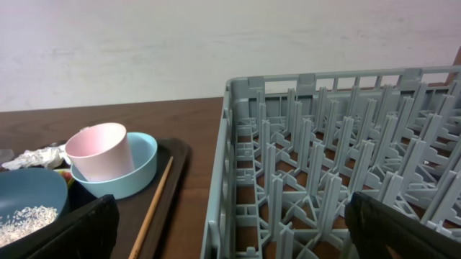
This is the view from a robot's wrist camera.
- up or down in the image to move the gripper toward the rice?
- Down
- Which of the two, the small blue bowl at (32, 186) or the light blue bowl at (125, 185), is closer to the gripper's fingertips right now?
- The light blue bowl
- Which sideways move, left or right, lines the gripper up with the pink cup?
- Left
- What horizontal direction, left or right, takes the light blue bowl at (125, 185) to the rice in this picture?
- Left
